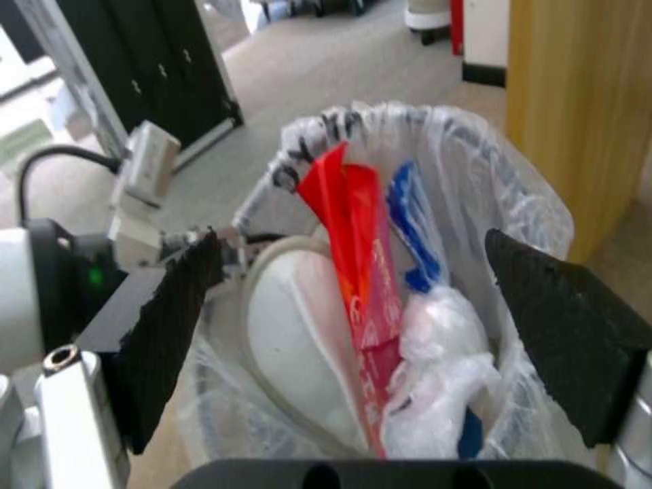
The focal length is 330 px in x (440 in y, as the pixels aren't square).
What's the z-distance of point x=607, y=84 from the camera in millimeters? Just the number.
375
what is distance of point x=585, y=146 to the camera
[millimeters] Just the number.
395
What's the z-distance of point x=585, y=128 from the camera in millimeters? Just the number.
380
